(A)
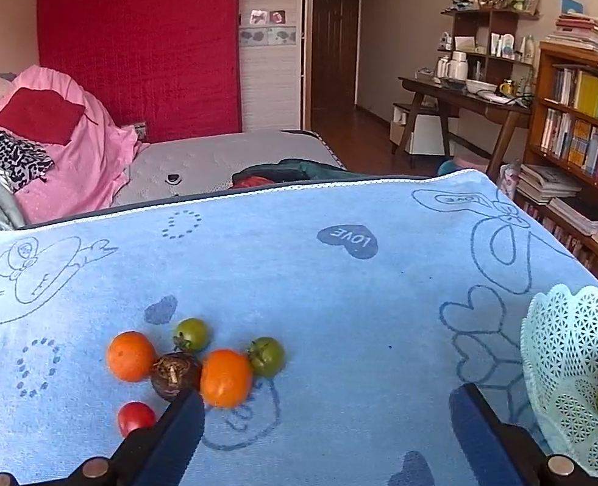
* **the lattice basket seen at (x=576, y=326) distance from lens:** 25 cm
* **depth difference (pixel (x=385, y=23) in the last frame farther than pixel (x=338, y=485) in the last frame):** 375 cm
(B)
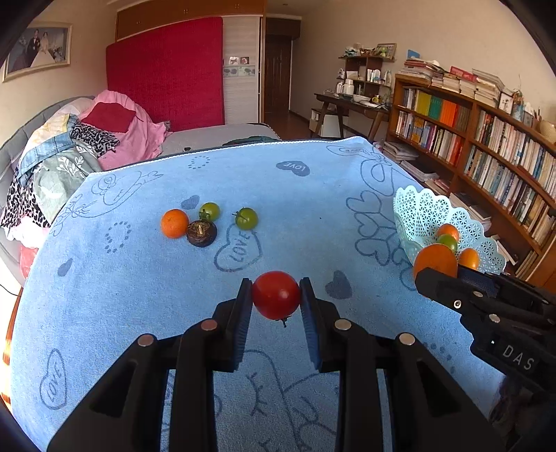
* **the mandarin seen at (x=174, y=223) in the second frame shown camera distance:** 25 cm
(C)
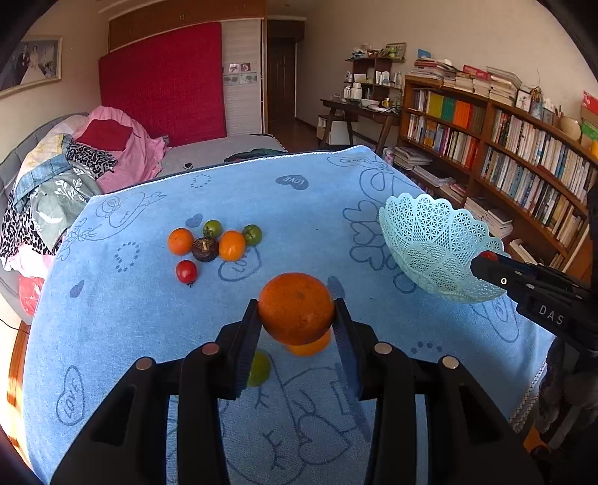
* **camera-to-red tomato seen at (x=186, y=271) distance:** 26 cm
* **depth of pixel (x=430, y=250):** 31 cm
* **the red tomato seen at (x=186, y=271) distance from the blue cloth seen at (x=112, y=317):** 12 cm
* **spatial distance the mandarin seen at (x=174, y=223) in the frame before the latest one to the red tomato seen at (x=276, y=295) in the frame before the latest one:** 19 cm
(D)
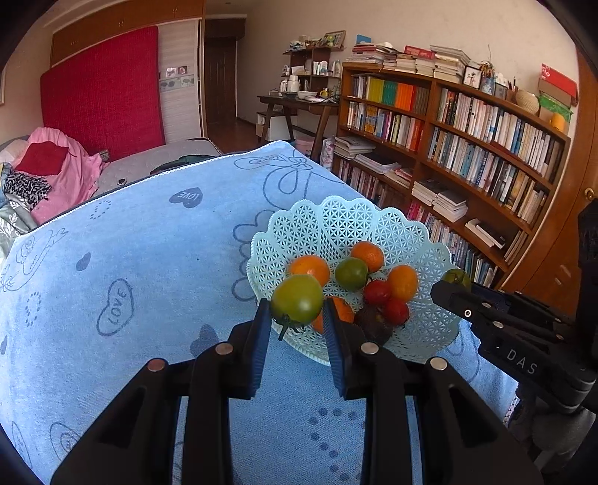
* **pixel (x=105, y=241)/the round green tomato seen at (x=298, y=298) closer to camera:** the round green tomato seen at (x=298, y=298)
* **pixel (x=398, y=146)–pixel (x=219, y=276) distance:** 151 cm
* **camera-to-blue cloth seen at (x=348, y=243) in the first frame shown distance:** 42 cm
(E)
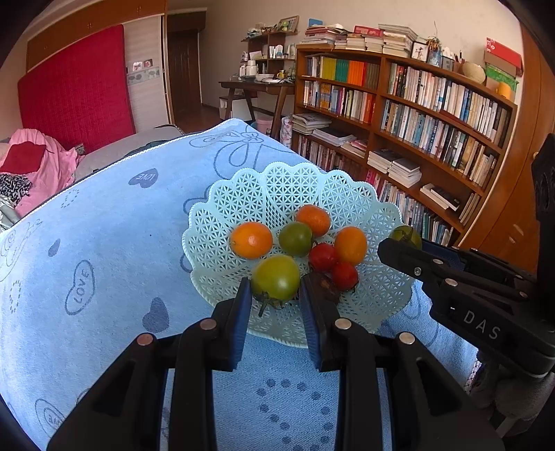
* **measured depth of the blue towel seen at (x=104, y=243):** 23 cm
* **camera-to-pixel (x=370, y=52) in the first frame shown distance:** 455 cm
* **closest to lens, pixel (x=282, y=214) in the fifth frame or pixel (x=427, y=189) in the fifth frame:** pixel (x=282, y=214) in the fifth frame
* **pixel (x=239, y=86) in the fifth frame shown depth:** 189 cm
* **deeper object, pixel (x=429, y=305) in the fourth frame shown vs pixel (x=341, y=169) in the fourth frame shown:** pixel (x=341, y=169) in the fourth frame shown
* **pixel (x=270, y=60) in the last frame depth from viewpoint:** 176 cm
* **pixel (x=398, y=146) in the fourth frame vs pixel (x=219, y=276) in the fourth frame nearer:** pixel (x=219, y=276) in the fourth frame
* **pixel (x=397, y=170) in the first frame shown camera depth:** 285 cm
